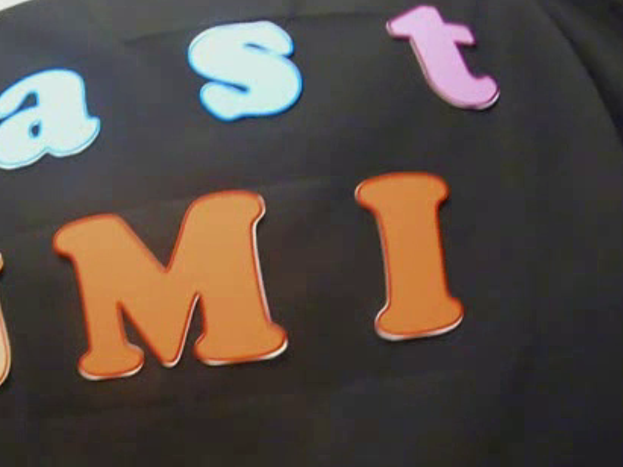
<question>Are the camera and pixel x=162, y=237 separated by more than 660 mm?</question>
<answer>Yes</answer>
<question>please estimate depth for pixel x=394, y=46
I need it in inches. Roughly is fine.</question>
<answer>About 41 in</answer>
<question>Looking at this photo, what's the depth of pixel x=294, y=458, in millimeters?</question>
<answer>About 828 mm</answer>
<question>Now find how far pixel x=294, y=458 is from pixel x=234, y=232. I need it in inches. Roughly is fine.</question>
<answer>About 19 in</answer>
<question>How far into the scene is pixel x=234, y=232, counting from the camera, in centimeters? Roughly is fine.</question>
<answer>About 92 cm</answer>
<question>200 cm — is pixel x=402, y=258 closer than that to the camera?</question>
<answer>Yes</answer>
